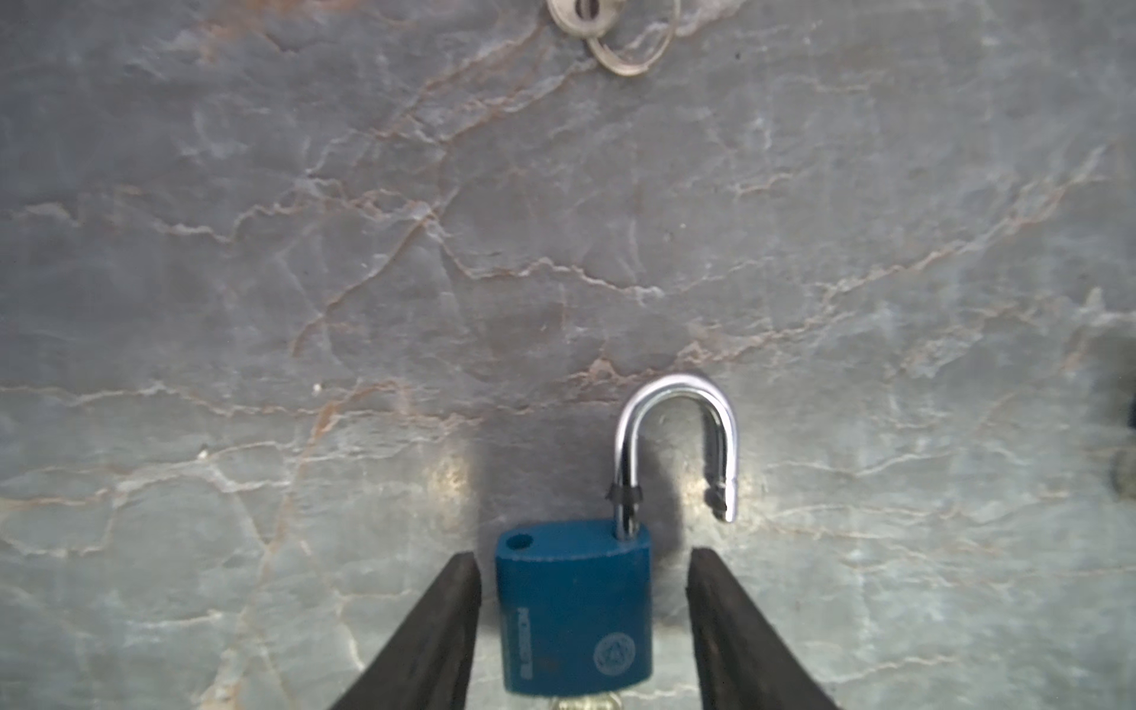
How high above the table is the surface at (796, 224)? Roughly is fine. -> 0 in
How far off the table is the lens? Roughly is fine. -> 4 in
